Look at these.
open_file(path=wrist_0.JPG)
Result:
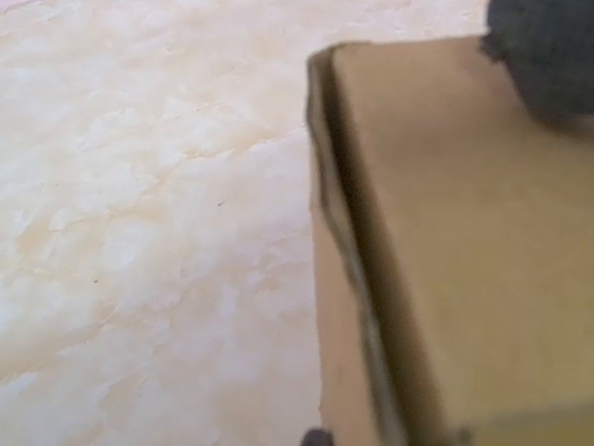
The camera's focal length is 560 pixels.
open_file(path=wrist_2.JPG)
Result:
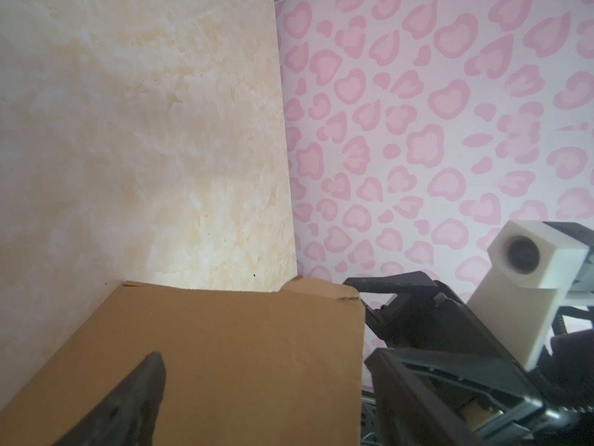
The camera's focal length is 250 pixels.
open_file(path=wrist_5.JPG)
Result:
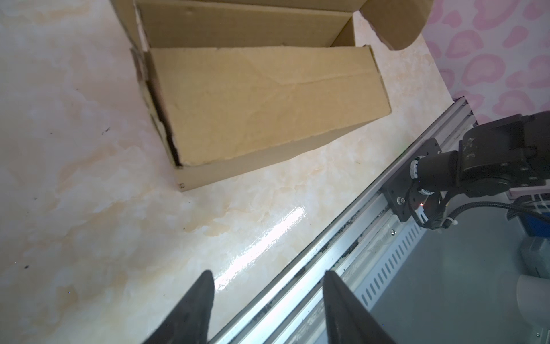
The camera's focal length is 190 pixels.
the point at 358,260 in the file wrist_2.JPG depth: 71.7 centimetres.
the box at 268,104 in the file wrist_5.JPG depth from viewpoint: 10.0 centimetres.
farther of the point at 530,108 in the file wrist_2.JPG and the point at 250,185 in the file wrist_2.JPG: The point at 530,108 in the file wrist_2.JPG.
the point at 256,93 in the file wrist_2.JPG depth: 46.4 centimetres.
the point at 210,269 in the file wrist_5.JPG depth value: 21.6 centimetres.
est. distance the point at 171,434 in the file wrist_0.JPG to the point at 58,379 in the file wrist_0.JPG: 4.7 centimetres.
